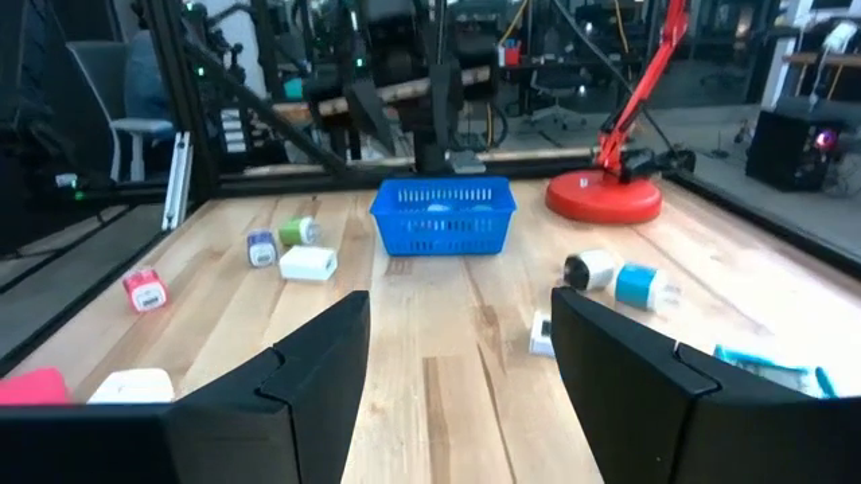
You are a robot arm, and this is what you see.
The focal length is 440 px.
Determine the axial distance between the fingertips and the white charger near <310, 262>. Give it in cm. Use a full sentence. The axial distance from the jaws to the white charger near <310, 262> is 30.7cm.
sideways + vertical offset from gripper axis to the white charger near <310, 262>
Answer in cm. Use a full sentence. The alignment correction needed for the white charger near <310, 262> in the gripper frame is 13.0cm left and 12.2cm down.
